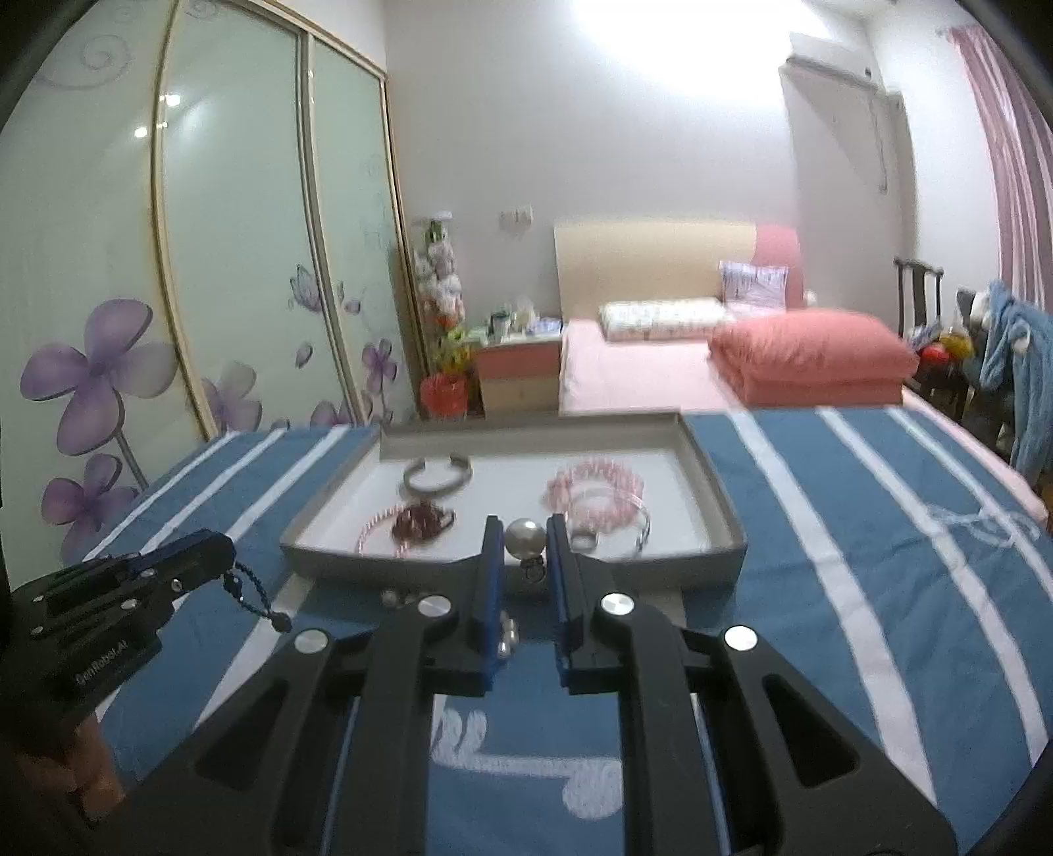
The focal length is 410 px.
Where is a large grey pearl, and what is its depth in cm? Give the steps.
Location: (524, 539)
Opposite edges: (525, 518), (525, 560)
Apparent span = 560 - 518 = 42 px
Real span ~ 1.3 cm
Depth = focal length * real span / apparent span = 410 * 1.3 / 42 = 12.7 cm
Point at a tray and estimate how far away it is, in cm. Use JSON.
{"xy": [707, 554], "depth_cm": 20.9}
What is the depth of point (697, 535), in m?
0.267
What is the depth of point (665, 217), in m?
1.941
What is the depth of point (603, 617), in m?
0.070
